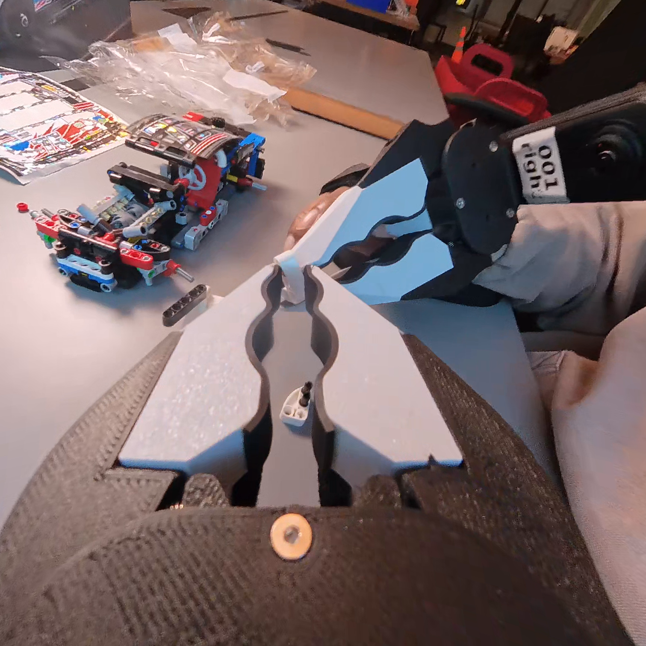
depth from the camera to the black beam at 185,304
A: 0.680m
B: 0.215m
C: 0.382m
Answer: B
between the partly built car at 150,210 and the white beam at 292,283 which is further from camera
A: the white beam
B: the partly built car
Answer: B
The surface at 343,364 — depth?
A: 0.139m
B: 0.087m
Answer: B
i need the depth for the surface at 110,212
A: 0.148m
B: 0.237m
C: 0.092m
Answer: B
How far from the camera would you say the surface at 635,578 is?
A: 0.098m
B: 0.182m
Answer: B
